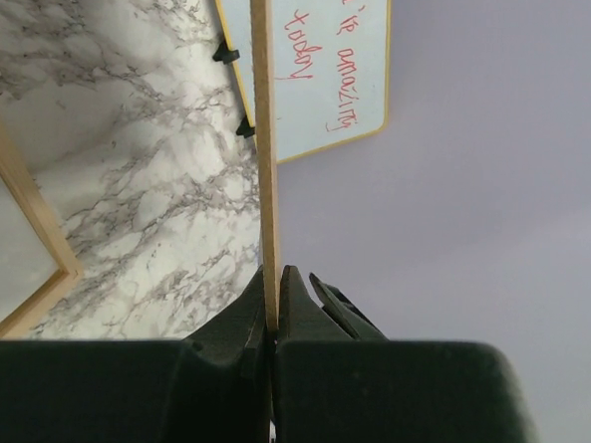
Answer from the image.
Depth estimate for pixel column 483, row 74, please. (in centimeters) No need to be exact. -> 74
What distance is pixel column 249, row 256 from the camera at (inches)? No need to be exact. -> 35
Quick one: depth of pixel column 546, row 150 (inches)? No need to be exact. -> 29
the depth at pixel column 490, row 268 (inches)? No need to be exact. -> 32
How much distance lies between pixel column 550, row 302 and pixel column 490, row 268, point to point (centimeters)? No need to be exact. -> 13
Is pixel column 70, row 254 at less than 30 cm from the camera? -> no
